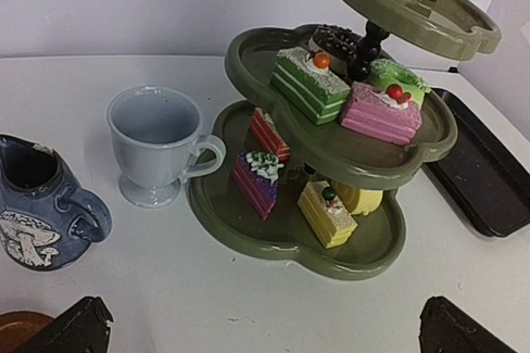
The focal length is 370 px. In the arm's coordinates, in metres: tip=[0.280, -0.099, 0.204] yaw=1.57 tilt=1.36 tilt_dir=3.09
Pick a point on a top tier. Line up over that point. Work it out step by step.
Top tier: at (381, 2)
Spot straight below the gripper: below the image
Error right in the image ≈ 0.057 m
Error up in the image ≈ 0.171 m
Image right, in the arm's axes = (cos(yaw), sin(yaw)) = (cos(1.57), sin(1.57)) = (0.001, 1.000)
Image up, in the arm's axes = (-sin(yaw), cos(yaw)) = (-1.000, 0.001)
Move = error right × image right + error up × image up = 0.057 × (0.001, 1.000) + 0.171 × (-1.000, 0.001) = (-0.171, 0.057) m
Goal = tip + move = (0.280, -0.099) + (-0.171, 0.057) = (0.109, -0.042) m
Distance to move = √((-0.171)² + 0.057²) = 0.180 m
Lined up to begin with (within 0.02 m)? 0.180 ≥ 0.02, so no
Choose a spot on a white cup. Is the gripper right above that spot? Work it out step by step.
White cup: at (154, 122)
Spot straight below the gripper: below the image
Error right in the image ≈ -0.079 m
Error up in the image ≈ 0.246 m
Image right, in the arm's axes = (cos(yaw), sin(yaw)) = (cos(1.57), sin(1.57)) = (0.001, 1.000)
Image up, in the arm's axes = (-sin(yaw), cos(yaw)) = (-1.000, 0.001)
Move = error right × image right + error up × image up = -0.079 × (0.001, 1.000) + 0.246 × (-1.000, 0.001) = (-0.246, -0.079) m
Goal = tip + move = (0.280, -0.099) + (-0.246, -0.079) = (0.034, -0.178) m
Distance to move = √((-0.246)² + (-0.079)²) = 0.258 m
Lined up (within 0.02 m)? 0.258 ≥ 0.02, so no
